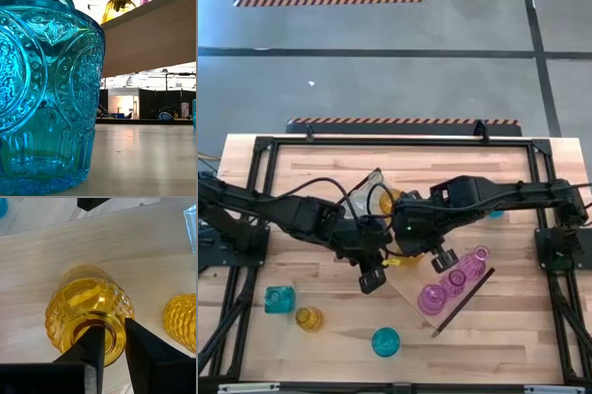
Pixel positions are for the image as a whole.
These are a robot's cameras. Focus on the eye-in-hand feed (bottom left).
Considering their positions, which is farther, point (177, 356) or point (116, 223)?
point (116, 223)

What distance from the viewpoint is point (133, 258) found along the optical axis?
20.1 cm

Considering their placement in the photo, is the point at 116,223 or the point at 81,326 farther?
the point at 116,223

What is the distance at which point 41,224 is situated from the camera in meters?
0.318

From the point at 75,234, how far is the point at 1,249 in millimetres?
75

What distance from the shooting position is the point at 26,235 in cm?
17.9

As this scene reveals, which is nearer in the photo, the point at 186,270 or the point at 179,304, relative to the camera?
the point at 179,304

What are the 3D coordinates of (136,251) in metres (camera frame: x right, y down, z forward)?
(0.044, -0.051, 0.201)

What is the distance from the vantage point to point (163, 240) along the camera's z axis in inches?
8.11

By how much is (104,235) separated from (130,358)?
141 millimetres

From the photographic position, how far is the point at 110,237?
7.66 inches

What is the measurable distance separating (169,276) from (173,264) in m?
0.015

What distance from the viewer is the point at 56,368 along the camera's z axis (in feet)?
0.114

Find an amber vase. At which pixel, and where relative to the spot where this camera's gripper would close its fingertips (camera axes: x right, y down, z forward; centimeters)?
(86, 320), offset (-1.7, -0.5, -1.2)

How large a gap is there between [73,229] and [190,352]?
0.661ft

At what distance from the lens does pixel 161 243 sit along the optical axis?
20.6cm

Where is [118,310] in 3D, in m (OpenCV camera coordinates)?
(0.012, 0.009, 0.105)

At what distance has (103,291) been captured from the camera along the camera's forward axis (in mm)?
107
